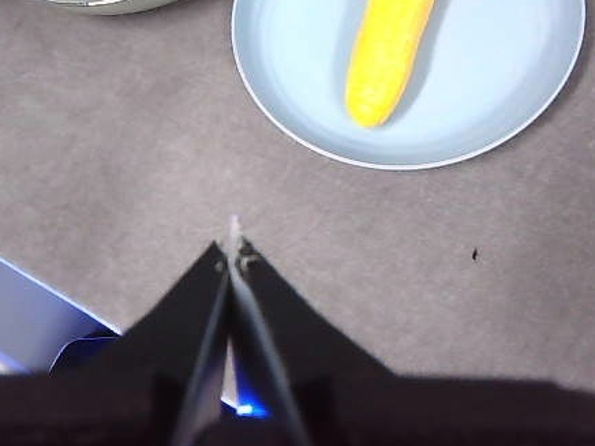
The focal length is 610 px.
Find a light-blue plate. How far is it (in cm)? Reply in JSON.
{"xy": [501, 41], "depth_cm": 36.7}
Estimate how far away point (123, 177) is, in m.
0.398
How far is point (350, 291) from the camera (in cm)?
34.2
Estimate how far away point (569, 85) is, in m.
0.353
